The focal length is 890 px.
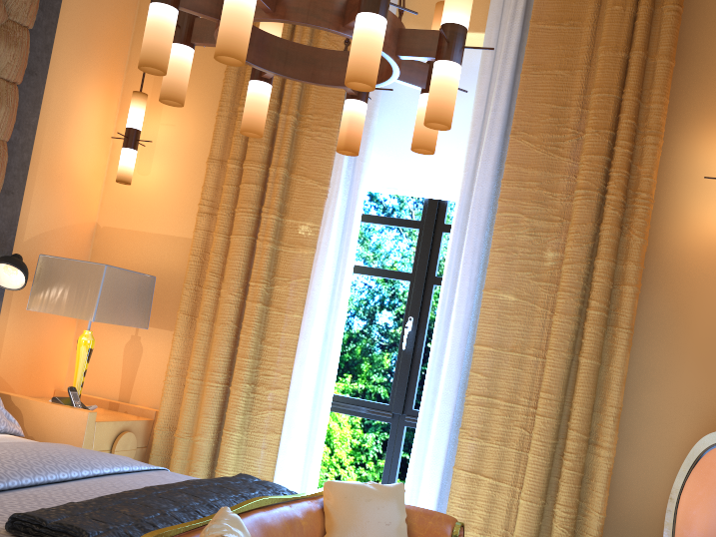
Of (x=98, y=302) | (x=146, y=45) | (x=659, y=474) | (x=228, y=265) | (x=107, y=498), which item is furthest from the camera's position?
(x=228, y=265)

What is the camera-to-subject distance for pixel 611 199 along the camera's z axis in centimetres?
420

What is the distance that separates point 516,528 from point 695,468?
871mm

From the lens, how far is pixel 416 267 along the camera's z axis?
16.2 ft

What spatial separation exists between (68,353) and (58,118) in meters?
1.38

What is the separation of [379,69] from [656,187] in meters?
1.90

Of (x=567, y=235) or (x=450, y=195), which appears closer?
(x=567, y=235)

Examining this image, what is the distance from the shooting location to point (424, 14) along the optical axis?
4.90 metres

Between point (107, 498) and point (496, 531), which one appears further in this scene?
point (496, 531)

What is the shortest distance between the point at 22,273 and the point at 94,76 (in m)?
1.32

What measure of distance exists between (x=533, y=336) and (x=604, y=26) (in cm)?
156

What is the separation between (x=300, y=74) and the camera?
10.6 ft

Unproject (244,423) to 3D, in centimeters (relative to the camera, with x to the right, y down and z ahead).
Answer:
(-61, 83, 472)

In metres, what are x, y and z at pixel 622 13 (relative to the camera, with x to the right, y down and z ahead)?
(1.29, -1.24, 4.32)

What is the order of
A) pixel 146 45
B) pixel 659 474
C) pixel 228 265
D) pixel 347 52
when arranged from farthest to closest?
pixel 228 265 → pixel 659 474 → pixel 347 52 → pixel 146 45

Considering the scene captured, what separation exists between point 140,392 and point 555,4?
123 inches

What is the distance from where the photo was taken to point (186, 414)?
4781 mm

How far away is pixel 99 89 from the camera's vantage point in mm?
5287

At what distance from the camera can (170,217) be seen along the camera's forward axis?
5245 mm

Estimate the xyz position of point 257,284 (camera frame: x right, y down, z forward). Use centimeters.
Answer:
(-54, 9, 476)

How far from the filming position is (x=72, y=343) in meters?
5.34

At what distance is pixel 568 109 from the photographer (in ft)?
14.5
